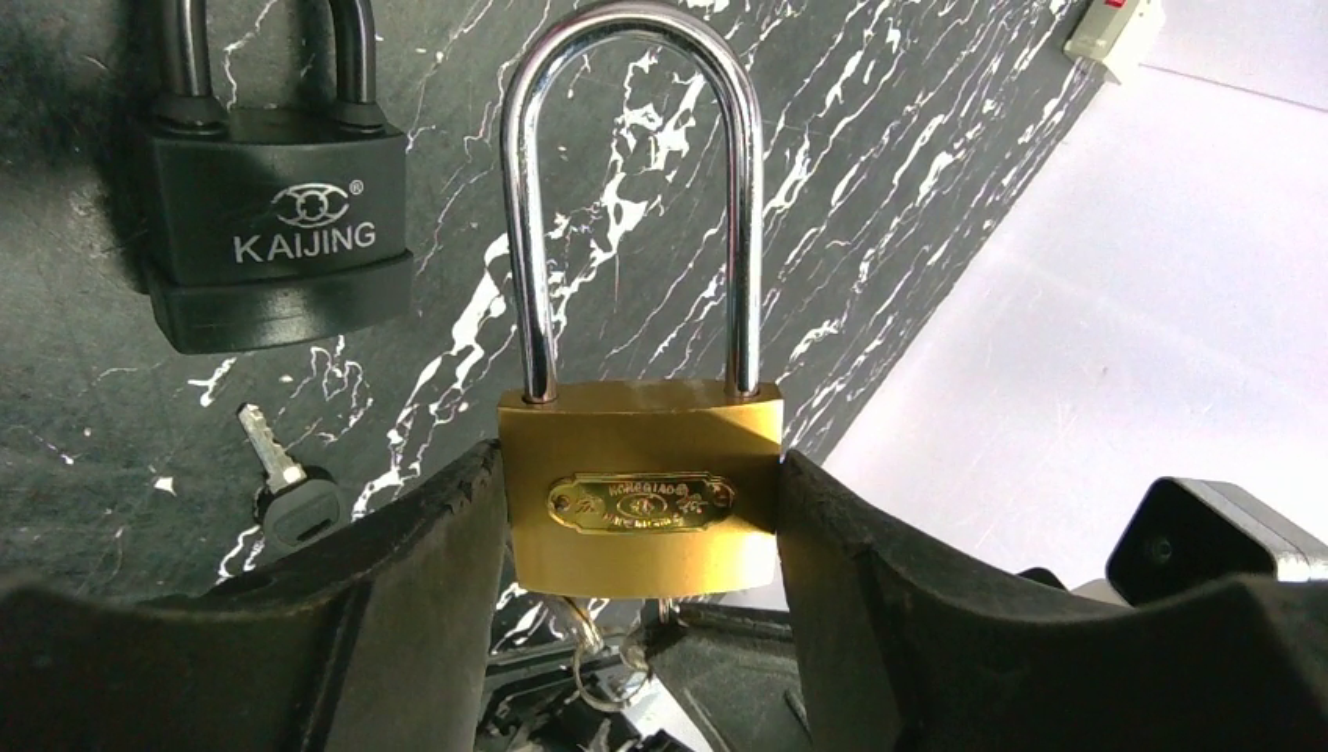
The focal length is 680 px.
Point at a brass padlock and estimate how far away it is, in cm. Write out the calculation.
Position in the image: (638, 458)
Edge pixels: (517, 300), (760, 300)
Size in pixels = 760 − 517 = 243 px
True size ≈ 4.7 cm
Distance from the camera = focal length × true size ÷ size in pixels = 680 × 4.7 ÷ 243 = 13.2 cm
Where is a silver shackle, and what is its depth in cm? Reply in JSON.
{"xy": [533, 74], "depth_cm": 11.7}
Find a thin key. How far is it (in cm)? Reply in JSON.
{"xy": [284, 470], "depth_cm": 21.3}
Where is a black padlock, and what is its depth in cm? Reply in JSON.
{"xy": [279, 267], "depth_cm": 15.0}
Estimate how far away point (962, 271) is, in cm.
67.2
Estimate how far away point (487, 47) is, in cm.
18.5
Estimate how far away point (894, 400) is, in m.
0.72
